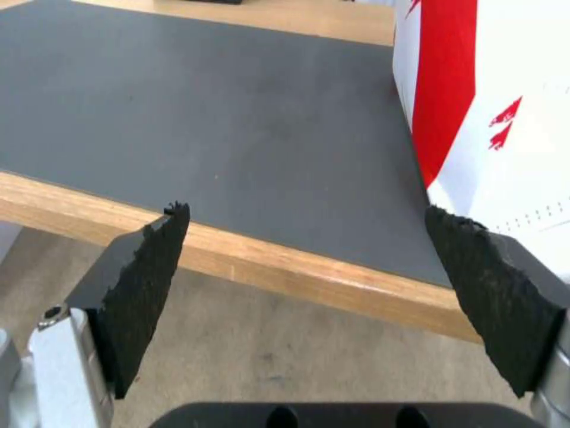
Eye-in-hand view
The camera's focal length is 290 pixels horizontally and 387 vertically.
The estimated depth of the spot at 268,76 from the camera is 16 inches.
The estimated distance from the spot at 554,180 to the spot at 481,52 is 3 inches.
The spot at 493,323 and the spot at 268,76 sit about 14 inches from each other.
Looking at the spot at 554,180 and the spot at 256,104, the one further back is the spot at 256,104.
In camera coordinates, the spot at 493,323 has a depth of 4 inches.
